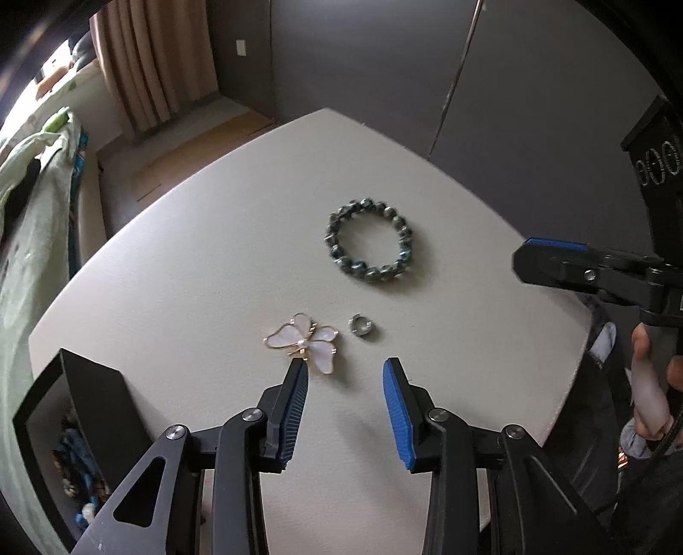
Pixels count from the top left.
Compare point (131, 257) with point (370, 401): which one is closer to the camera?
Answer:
point (370, 401)
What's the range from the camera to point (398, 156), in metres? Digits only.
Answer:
0.216
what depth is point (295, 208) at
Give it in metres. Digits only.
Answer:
0.186
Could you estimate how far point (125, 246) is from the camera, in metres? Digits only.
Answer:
0.165
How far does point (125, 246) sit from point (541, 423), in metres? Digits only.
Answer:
0.348
